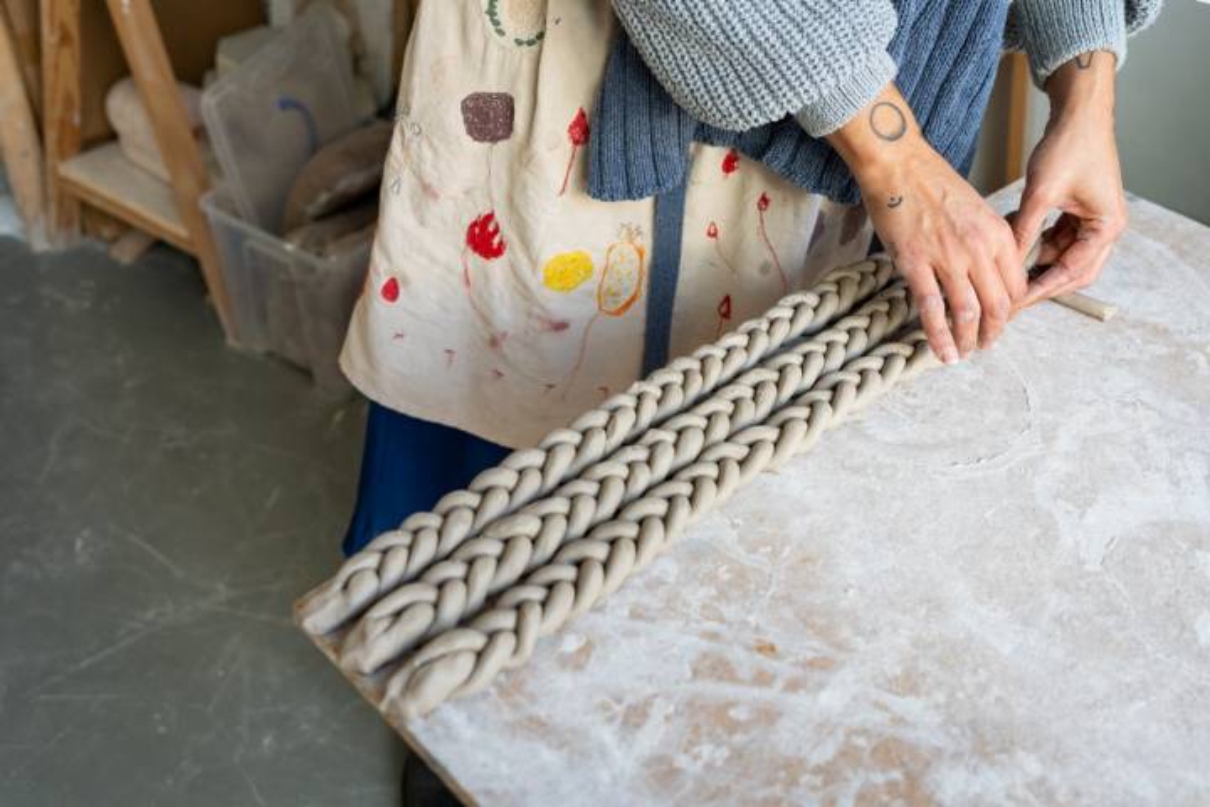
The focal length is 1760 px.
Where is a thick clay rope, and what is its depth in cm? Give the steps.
Pixel: (580, 444)
Endpoints: (298, 616), (888, 263)
Span in pixels = √((888 − 298)² + (616 − 263)²) = 688 px
Actual span ≈ 48.1 cm
Distance = focal length × actual span / span in pixels = 1760 × 48.1 / 688 = 123.0 cm
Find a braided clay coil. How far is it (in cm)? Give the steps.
Pixel: (609, 495)
Endpoints: (341, 661), (906, 298)
Span in pixels = √((906 − 341)² + (661 − 298)²) = 672 px
Actual span ≈ 46.3 cm
Distance = focal length × actual span / span in pixels = 1760 × 46.3 / 672 = 121.3 cm
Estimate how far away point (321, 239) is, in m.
2.696
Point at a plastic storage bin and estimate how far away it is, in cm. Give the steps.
Pixel: (286, 293)
Endpoints: (204, 197), (348, 389)
Span in pixels = √((348 − 204)² + (389 − 197)²) = 240 px
Actual span ≈ 38.5 cm
Distance = focal length × actual span / span in pixels = 1760 × 38.5 / 240 = 282.3 cm
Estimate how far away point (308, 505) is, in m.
2.680
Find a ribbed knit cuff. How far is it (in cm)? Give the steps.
Pixel: (847, 96)
Endpoints: (804, 128), (893, 59)
Span in pixels = √((893 − 804)² + (128 − 59)²) = 113 px
Actual span ≈ 8.6 cm
Distance = focal length × actual span / span in pixels = 1760 × 8.6 / 113 = 133.9 cm
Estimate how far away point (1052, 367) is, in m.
1.397
